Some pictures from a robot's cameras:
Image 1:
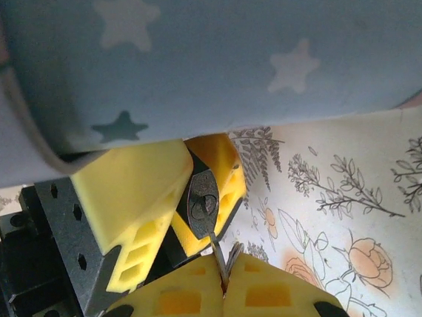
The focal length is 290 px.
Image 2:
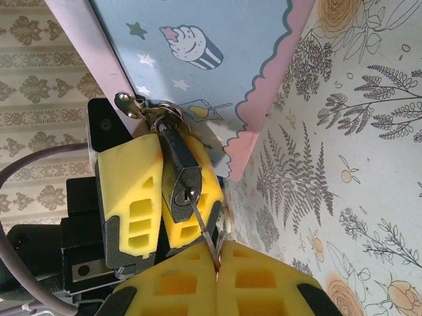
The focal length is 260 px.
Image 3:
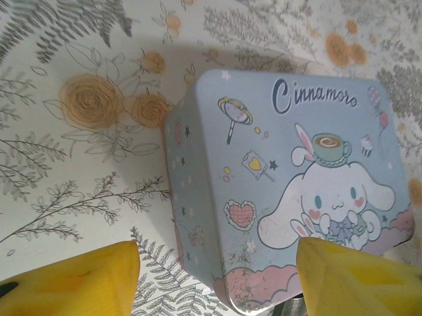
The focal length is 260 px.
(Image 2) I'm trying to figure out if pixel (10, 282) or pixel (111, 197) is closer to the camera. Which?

pixel (111, 197)

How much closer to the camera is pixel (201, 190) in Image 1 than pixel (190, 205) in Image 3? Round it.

5 centimetres

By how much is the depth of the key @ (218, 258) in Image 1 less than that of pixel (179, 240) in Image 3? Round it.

10 centimetres

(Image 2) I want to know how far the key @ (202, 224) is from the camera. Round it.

around 11 centimetres

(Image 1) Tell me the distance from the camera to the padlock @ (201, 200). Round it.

around 11 centimetres

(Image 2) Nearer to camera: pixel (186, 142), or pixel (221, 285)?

pixel (221, 285)

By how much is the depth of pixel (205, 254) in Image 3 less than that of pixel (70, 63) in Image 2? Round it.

51 centimetres

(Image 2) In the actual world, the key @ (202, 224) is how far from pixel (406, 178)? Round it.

around 9 centimetres

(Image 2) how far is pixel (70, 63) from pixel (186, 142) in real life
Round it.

around 69 centimetres

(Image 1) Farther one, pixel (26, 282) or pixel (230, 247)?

pixel (230, 247)

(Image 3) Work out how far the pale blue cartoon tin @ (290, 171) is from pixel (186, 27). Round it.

around 16 centimetres

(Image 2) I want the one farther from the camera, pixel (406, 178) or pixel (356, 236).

pixel (356, 236)

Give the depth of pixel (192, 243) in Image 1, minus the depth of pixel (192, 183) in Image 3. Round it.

-3 centimetres

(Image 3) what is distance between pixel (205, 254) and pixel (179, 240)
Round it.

around 5 centimetres

